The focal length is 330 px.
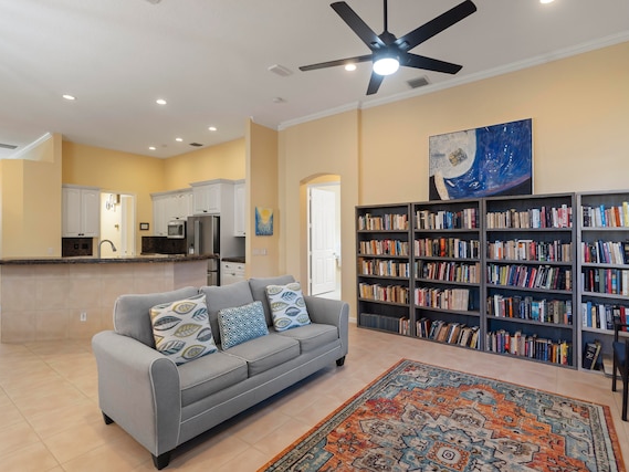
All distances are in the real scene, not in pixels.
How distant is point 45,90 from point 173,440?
16.5ft

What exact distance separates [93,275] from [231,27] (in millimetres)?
3525

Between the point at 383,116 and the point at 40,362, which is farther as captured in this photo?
the point at 383,116

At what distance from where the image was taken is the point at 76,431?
2.40 metres

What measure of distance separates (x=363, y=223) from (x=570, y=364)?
9.57 ft

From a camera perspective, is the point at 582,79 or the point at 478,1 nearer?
the point at 478,1

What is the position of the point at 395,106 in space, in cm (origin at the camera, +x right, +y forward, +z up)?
(119, 486, 190)

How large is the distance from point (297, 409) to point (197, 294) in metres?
1.27

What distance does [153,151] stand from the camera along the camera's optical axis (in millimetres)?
8047

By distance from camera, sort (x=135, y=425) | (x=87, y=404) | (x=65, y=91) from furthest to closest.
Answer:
(x=65, y=91), (x=87, y=404), (x=135, y=425)

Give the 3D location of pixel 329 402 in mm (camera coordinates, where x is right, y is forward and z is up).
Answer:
(133, 2758, -1384)

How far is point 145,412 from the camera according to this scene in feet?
6.59

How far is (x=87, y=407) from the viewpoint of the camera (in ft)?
8.98

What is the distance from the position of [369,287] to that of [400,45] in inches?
128

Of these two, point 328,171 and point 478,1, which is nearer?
point 478,1

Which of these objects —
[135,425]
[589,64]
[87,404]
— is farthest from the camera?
[589,64]

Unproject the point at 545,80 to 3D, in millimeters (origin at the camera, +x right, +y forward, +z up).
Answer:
(2655, 3728, 1787)

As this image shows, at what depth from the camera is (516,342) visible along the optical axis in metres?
3.69

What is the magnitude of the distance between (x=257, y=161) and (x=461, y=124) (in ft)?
10.9

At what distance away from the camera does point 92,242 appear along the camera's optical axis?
723cm

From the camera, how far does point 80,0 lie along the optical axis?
2897 mm

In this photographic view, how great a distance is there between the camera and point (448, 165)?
4.33m

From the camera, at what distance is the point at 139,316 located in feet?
8.31
